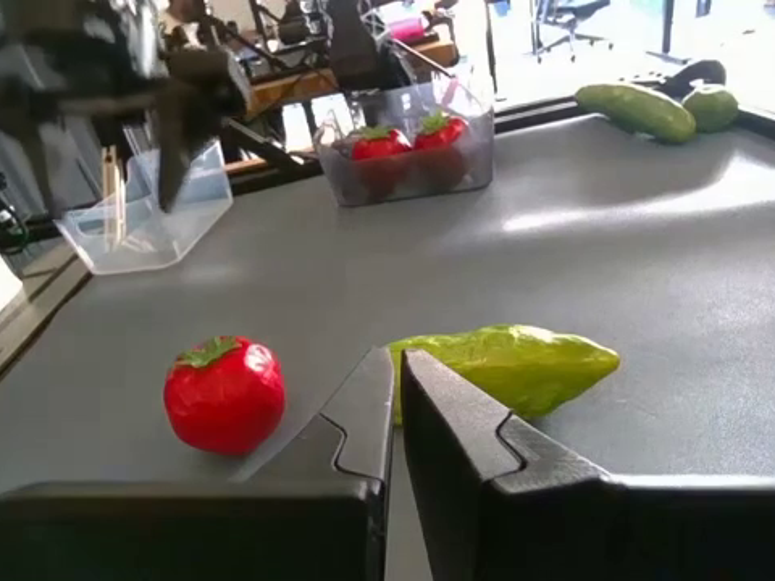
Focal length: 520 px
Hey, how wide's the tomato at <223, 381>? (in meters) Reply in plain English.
A gripper closing on the tomato at <223, 381> needs an opening of about 0.066 m.

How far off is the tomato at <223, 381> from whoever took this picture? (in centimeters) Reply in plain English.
Relative to the camera, the tomato at <223, 381> sits at a depth of 28.3 cm.

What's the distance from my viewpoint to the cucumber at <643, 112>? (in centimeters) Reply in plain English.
The cucumber at <643, 112> lies at roughly 58.3 cm from the camera.

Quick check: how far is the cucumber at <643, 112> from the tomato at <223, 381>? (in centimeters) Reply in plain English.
Taking depth into account, the cucumber at <643, 112> and the tomato at <223, 381> are 55.6 cm apart.

